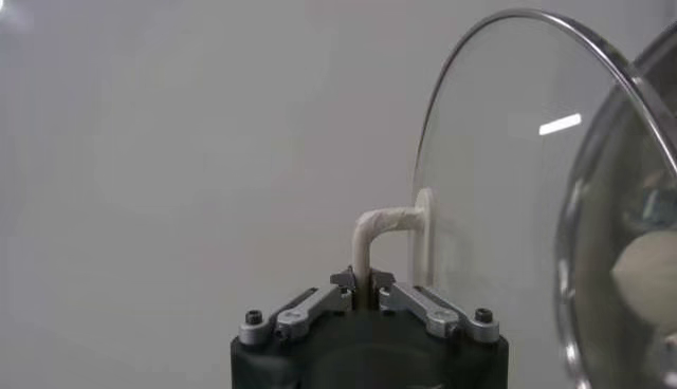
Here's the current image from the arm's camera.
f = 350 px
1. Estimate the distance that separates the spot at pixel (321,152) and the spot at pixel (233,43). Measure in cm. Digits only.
26
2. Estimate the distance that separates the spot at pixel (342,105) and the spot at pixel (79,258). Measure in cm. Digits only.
51
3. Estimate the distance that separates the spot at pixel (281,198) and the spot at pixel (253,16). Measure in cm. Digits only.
34
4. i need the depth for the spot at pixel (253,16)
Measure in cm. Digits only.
63
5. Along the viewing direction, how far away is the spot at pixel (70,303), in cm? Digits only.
57
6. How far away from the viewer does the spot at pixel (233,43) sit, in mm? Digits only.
625
